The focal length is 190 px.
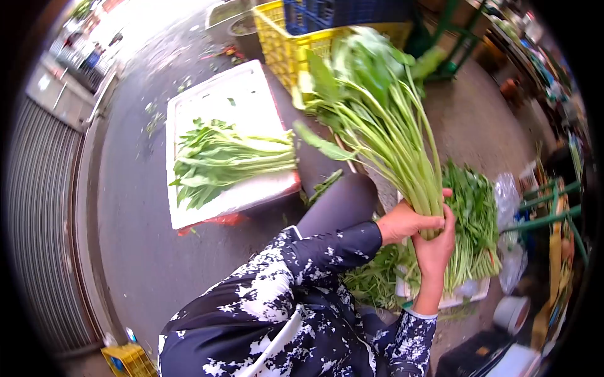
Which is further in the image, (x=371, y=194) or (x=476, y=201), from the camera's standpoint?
(x=476, y=201)

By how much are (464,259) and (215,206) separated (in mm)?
888

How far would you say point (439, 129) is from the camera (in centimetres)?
75.8

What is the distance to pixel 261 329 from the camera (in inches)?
5.47

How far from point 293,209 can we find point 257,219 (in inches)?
7.08

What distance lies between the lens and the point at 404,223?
0.279m

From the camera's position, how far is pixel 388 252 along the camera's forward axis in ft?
2.129

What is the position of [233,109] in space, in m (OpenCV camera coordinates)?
(-0.263, -0.330, 0.641)

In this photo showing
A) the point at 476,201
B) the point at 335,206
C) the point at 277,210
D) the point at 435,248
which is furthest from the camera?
the point at 277,210

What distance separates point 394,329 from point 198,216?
645 mm

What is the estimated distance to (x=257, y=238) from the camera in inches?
35.70

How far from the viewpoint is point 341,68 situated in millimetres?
228

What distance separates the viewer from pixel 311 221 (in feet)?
1.404

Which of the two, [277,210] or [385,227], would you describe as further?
[277,210]

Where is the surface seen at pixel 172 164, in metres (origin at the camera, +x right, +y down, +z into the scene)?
(-0.476, -0.120, 0.580)

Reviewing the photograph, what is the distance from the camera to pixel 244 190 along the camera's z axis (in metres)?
0.568

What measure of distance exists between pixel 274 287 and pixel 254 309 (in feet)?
0.188

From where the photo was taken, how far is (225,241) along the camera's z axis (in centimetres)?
89.9

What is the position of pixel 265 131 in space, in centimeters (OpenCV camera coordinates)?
(-11.2, -19.8, 55.2)

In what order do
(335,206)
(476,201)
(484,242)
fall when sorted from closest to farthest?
1. (335,206)
2. (484,242)
3. (476,201)

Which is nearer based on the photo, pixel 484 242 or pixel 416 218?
pixel 416 218

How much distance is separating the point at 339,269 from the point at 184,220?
19.69 inches

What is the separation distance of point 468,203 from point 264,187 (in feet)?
2.409
